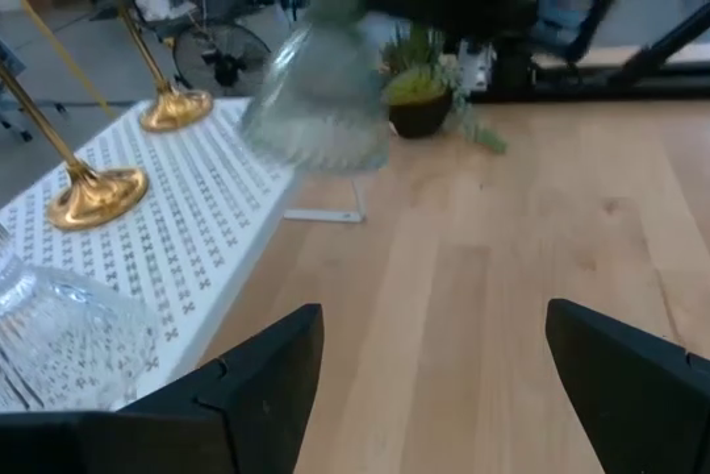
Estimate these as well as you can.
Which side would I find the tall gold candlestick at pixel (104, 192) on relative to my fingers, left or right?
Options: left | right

left

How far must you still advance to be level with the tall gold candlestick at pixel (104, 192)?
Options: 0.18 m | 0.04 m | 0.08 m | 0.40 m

0.18 m

